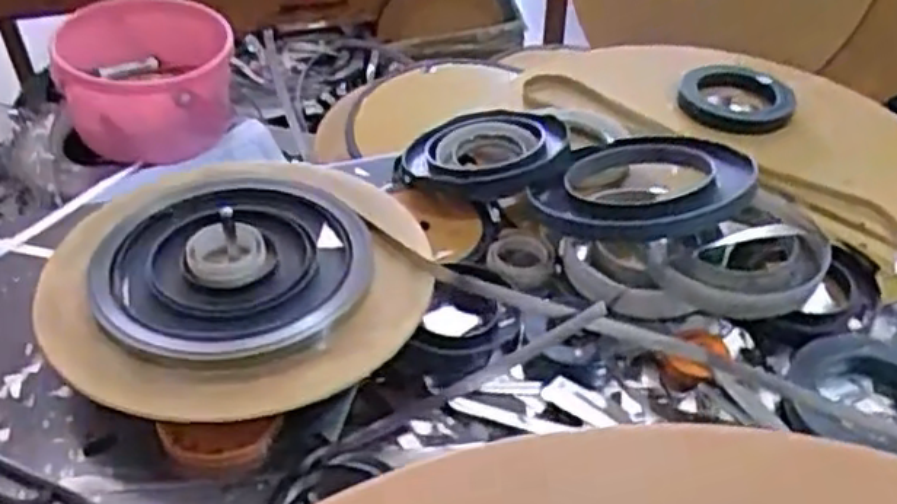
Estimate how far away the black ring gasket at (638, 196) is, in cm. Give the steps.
Endpoints: (529, 189), (756, 188)
Real size ≈ 19.7 cm
Size in the image = √((756 - 529)² + (189 - 188)²) = 227 px
Focal length ≈ 930 px
Depth = focal length × real size / size in the image = 930 × 19.7 / 227 = 80.7 cm
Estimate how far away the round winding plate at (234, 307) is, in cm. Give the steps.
Endpoints: (32, 310), (435, 279)
Real size ≈ 30.4 cm
Size in the image = √((435 - 32)² + (310 - 279)²) = 404 px
Depth = focal length × real size / size in the image = 930 × 30.4 / 404 = 70.0 cm
